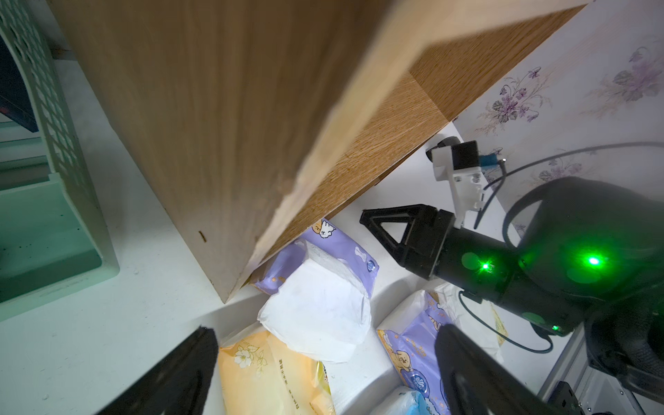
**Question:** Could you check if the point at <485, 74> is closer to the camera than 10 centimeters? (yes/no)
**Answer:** No.

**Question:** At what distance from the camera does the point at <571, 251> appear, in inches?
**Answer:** Looks like 6.1 inches.

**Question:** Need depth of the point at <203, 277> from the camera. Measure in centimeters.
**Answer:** About 27.9 centimeters from the camera.

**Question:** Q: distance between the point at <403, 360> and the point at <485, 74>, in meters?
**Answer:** About 0.330 meters, straight-line.

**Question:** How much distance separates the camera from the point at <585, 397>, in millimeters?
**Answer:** The depth is 476 millimeters.

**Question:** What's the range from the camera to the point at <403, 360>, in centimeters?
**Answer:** Approximately 29.8 centimeters.

